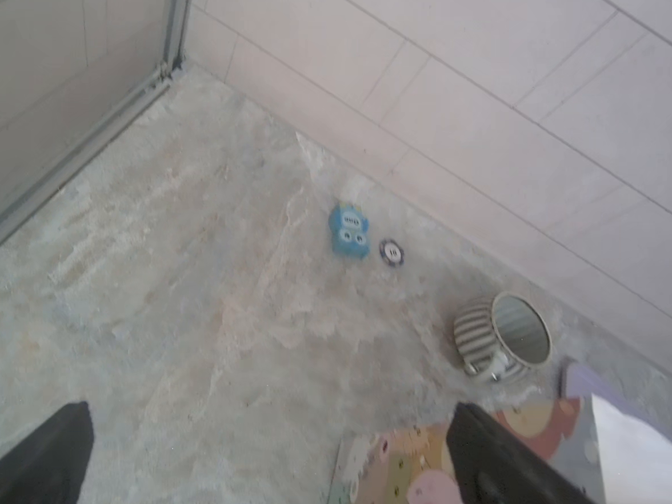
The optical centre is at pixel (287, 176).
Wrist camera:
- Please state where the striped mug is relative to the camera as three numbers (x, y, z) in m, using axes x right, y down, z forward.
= 0.260, 0.161, 0.466
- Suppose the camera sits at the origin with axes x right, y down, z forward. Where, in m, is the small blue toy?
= 0.092, 0.047, 0.515
